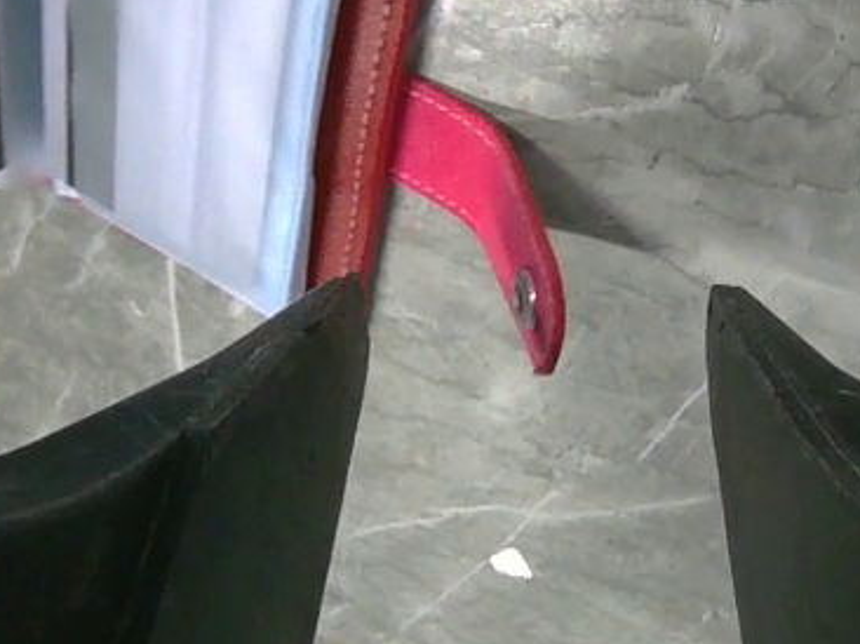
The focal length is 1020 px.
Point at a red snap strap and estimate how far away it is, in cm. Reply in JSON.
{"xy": [492, 208], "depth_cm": 17.2}
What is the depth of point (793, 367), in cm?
10.7
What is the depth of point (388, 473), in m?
0.224
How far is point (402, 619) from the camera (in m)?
0.248
